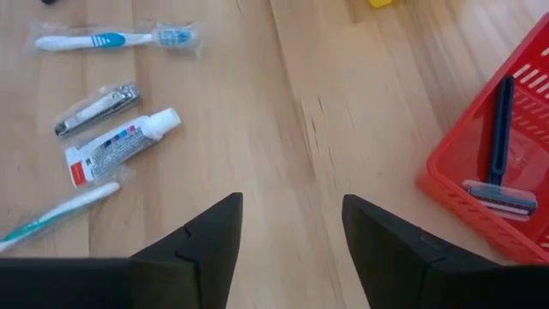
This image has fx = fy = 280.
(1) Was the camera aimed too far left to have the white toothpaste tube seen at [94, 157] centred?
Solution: no
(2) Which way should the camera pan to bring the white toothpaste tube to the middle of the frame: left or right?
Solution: left
